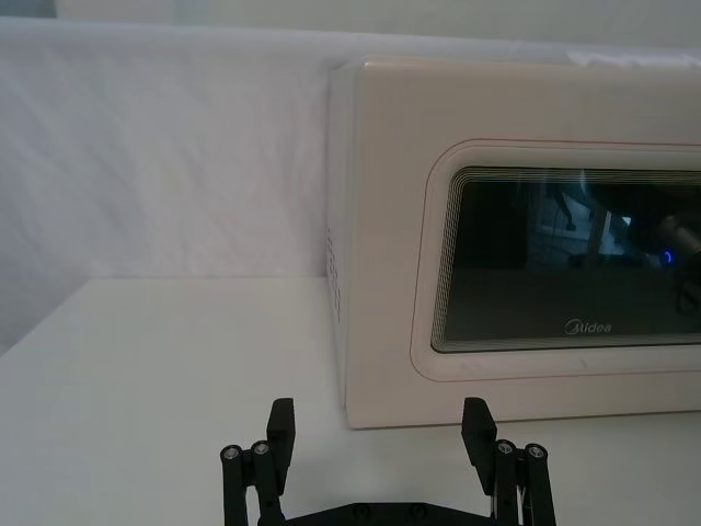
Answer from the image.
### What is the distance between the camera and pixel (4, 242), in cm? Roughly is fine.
Approx. 51 centimeters

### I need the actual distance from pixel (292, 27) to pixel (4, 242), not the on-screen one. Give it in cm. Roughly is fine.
Approx. 44 centimeters

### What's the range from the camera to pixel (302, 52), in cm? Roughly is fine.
Approx. 47 centimeters

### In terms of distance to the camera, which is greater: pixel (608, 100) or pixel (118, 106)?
Pixel (118, 106)

